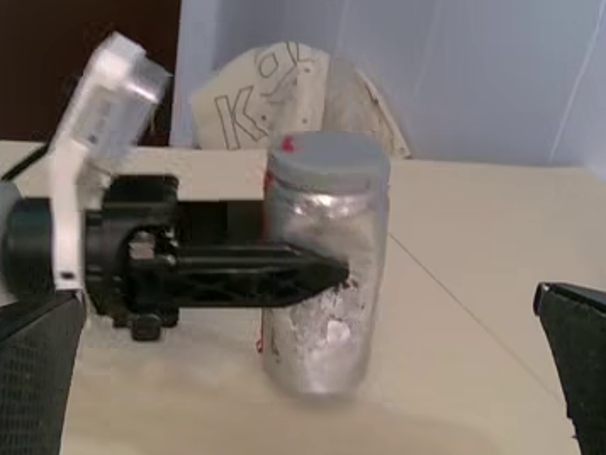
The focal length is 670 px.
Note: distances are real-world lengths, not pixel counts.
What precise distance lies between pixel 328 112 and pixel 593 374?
1274 millimetres

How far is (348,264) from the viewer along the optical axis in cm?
29.4

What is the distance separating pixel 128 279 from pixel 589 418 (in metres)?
0.211

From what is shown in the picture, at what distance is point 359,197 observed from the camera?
0.922 feet

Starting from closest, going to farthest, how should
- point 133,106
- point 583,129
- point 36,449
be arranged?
point 36,449
point 133,106
point 583,129

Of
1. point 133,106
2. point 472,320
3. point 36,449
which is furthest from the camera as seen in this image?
point 472,320

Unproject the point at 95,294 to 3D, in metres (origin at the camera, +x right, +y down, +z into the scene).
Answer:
(-0.085, 0.027, 0.271)

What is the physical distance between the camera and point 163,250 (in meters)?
0.270

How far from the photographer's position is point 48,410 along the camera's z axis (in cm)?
8.3

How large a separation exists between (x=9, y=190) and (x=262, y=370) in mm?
164

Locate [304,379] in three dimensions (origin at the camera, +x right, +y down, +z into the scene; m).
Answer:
(0.001, 0.075, 0.329)

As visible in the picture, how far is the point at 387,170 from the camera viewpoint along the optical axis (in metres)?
0.290

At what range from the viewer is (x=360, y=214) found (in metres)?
0.285

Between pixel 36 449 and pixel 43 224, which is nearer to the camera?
pixel 36 449

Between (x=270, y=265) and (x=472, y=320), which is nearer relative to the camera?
(x=270, y=265)

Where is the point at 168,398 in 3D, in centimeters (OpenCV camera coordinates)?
(-6.8, 8.6, 33.0)

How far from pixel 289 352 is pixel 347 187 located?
0.303ft

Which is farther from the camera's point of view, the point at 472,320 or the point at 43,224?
the point at 472,320

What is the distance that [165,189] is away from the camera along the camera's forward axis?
29.2cm

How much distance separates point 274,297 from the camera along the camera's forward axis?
0.935 feet

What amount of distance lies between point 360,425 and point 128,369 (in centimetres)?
12.4

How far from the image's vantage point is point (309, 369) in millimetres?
325

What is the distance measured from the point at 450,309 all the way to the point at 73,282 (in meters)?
0.292
